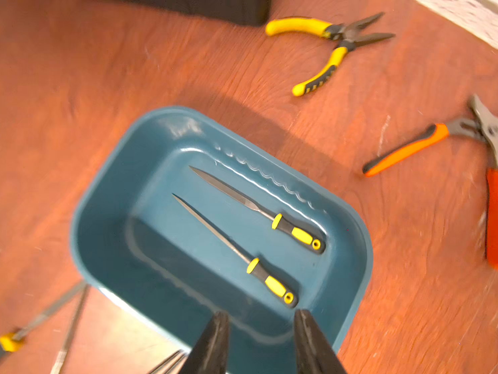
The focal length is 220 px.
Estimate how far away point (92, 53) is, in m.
0.277
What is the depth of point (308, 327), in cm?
8.6
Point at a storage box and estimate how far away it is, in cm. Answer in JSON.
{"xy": [105, 214], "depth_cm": 21.9}
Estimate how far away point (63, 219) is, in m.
0.252
